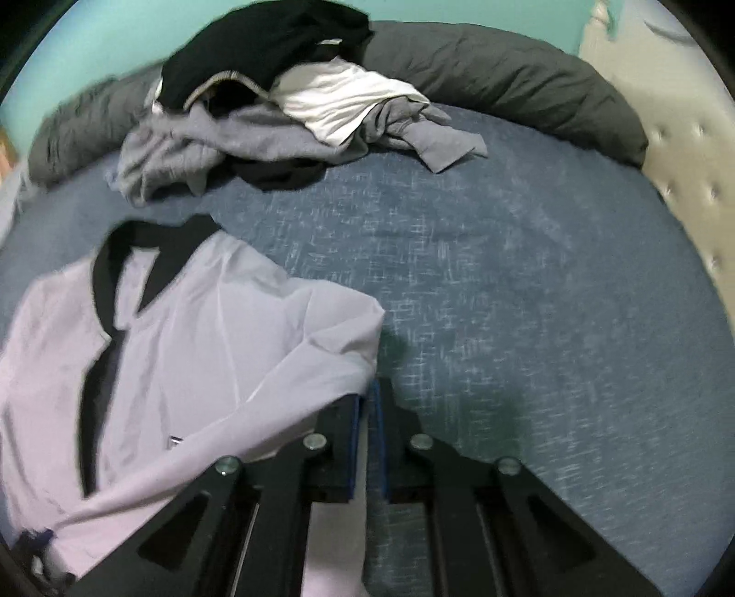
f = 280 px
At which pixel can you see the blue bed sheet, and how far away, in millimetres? column 506, row 299, 227 millimetres
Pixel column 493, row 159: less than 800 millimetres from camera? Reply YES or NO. YES
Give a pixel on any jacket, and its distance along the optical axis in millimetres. column 184, row 345, 178 millimetres
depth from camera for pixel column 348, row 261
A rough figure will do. 243 millimetres
